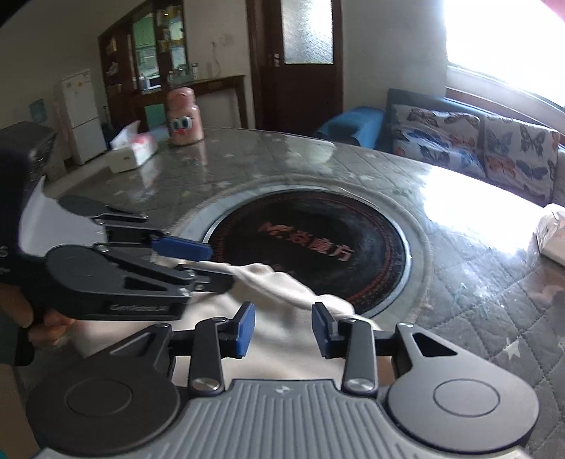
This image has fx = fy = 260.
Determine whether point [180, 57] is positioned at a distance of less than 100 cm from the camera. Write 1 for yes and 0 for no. 0
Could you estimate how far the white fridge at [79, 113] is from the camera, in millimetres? 2598
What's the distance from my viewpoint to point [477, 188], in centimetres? 39
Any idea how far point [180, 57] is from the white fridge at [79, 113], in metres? 1.73
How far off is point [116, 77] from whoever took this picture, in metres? 2.98
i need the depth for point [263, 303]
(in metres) 0.20
